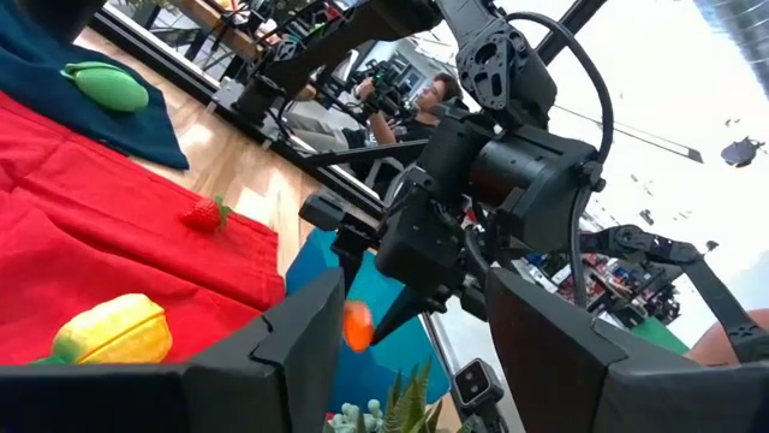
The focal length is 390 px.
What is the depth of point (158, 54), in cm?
65.0
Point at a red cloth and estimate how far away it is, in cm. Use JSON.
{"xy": [97, 242], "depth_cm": 28.6}
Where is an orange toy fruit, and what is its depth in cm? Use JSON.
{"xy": [358, 320], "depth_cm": 34.1}
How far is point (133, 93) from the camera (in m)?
0.441
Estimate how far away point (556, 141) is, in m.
0.266
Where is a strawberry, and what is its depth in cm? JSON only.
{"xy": [204, 218], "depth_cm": 38.8}
